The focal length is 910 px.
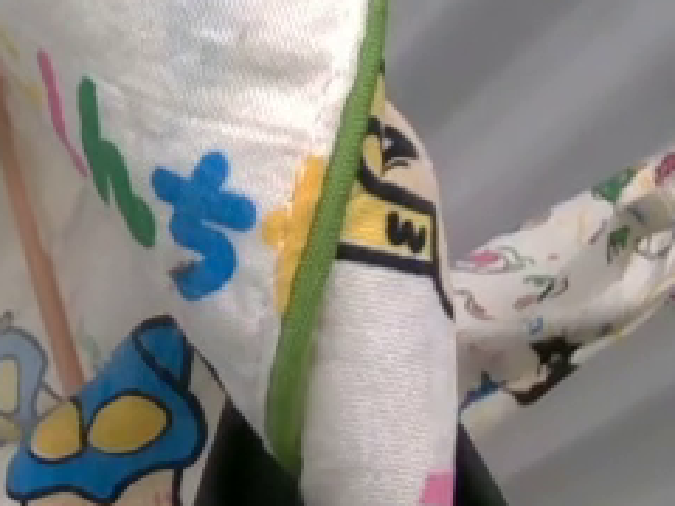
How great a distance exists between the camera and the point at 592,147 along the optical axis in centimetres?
136.1

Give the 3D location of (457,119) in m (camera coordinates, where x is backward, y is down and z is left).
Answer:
(-1.520, -0.211, -0.185)

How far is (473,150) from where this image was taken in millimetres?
1503

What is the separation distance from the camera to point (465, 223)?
4.995 ft

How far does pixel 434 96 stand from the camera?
5.058 feet

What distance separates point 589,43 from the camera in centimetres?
135.2

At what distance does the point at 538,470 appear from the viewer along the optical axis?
56.31 inches

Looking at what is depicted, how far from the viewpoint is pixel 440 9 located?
1513mm

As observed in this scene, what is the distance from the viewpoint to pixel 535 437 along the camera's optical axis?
1.43m

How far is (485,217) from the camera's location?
4.896ft
